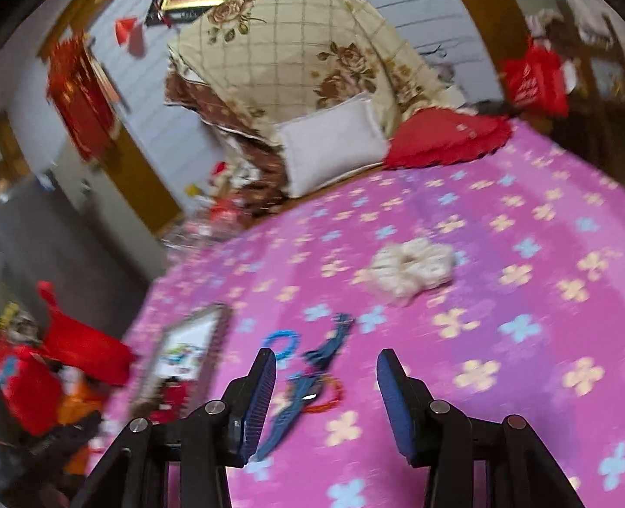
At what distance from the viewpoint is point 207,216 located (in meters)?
1.124

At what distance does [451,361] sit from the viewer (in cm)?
23.0

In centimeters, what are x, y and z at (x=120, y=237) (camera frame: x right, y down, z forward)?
(-136.6, -16.1, 155.2)

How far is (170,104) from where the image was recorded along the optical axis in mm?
869

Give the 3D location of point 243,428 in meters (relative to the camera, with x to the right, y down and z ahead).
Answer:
(-0.021, 0.049, 0.063)

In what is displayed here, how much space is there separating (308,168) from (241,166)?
0.325m

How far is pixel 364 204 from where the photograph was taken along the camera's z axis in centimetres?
61.6

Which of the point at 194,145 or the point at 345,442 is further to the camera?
the point at 194,145

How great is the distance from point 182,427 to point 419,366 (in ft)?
0.817

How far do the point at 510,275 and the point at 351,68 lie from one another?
0.999m

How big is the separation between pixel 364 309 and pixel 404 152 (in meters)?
0.545

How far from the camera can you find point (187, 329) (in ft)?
1.829

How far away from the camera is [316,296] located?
1.408 ft

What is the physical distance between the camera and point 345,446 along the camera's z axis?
0.212 metres

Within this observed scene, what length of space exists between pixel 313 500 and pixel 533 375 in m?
0.244

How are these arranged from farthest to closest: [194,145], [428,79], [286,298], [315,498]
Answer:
[194,145]
[428,79]
[286,298]
[315,498]

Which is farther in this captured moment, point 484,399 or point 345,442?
point 345,442

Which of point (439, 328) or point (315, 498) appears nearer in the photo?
point (315, 498)

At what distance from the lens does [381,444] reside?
0.197 metres

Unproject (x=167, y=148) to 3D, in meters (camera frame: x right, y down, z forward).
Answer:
(-0.778, -0.592, 1.216)

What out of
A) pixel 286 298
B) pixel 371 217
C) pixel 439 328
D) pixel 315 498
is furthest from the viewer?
pixel 371 217

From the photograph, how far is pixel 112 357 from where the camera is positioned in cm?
51.0

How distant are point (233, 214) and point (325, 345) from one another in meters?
0.870
